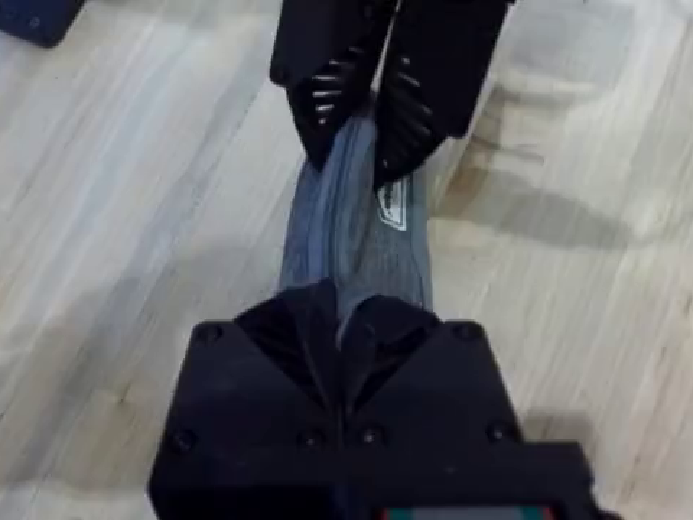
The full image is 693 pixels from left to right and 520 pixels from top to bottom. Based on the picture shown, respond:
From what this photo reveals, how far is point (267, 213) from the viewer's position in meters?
0.326

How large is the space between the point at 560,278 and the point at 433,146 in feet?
0.436

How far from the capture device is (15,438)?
0.311 meters

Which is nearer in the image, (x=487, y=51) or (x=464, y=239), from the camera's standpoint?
(x=487, y=51)

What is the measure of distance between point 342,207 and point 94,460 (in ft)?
0.713

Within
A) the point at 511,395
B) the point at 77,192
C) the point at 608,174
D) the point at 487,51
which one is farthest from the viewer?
the point at 77,192

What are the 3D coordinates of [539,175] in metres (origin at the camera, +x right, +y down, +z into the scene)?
(0.115, -0.051, 0.317)

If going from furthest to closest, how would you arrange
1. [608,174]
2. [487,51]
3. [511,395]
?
[608,174]
[511,395]
[487,51]

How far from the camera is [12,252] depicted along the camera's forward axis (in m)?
0.335

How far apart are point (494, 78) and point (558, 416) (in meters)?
0.204

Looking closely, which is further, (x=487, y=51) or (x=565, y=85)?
(x=565, y=85)

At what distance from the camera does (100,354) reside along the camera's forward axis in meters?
0.317

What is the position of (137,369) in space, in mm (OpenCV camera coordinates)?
(-124, 65, 313)

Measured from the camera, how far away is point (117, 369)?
314 mm

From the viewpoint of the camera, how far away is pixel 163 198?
0.334 m

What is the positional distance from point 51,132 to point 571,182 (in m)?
0.336

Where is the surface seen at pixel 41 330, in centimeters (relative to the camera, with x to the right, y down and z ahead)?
(-18.9, 4.3, 32.3)

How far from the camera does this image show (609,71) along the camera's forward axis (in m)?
0.327

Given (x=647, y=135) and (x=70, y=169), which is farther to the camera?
(x=70, y=169)

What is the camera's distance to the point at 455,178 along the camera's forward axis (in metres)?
0.321

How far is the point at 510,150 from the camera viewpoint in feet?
1.055

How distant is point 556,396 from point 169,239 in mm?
244
